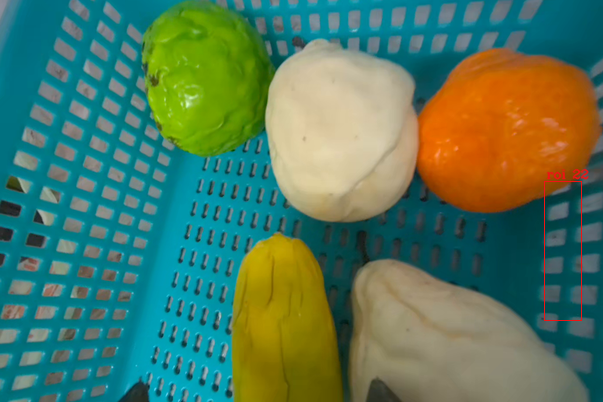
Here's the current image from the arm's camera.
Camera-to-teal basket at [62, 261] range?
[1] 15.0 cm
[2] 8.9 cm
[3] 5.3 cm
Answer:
1
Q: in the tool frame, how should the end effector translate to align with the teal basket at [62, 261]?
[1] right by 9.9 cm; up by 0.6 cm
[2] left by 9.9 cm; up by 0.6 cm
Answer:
2
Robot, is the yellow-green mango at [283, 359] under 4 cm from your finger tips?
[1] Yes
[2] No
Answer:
1
